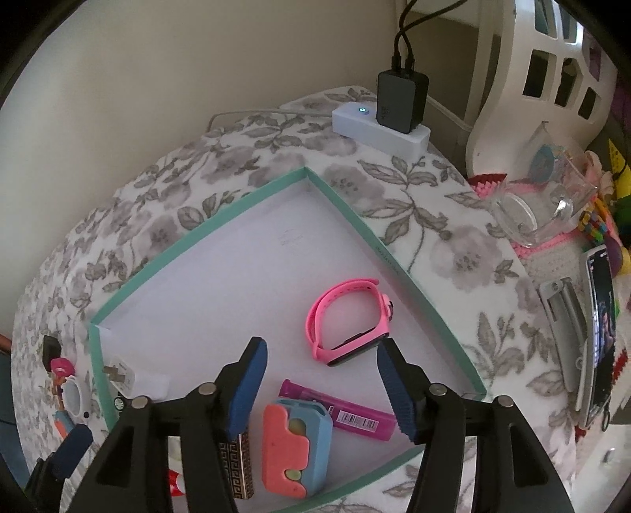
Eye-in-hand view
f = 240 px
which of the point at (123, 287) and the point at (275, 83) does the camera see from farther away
It would be the point at (275, 83).
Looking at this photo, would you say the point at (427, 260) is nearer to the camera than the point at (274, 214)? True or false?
True.
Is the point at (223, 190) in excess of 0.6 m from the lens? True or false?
False.
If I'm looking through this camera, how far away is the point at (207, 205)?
Maybe 0.238 m.
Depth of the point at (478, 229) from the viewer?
That's 0.190 m.
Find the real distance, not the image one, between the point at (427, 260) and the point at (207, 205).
Somewhere around 0.227 m.
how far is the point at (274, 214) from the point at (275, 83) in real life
Estimated: 0.291 m.
